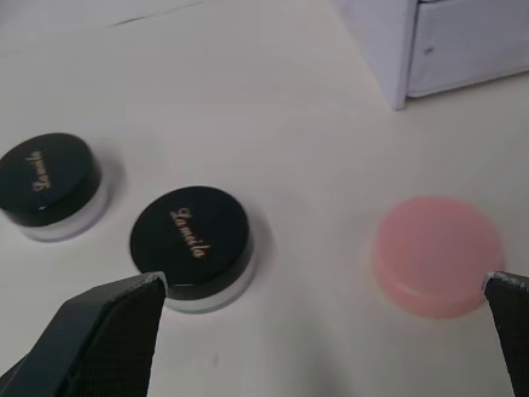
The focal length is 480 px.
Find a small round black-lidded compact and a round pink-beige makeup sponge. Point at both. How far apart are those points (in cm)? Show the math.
Small round black-lidded compact: pixel (190, 236), depth ≈ 19.8 cm
Round pink-beige makeup sponge: pixel (434, 276), depth ≈ 19.2 cm
Offset in the image plane ≈ 10.1 cm
Depth offset = 19.8 - 19.2 = 0.6 cm
Total distance = √(offset in the image plane² + depth offset²) = √(10.1² + 0.6²) = 10.1 cm
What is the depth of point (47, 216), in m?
0.218
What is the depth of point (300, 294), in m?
0.206
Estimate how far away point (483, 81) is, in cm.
26.1
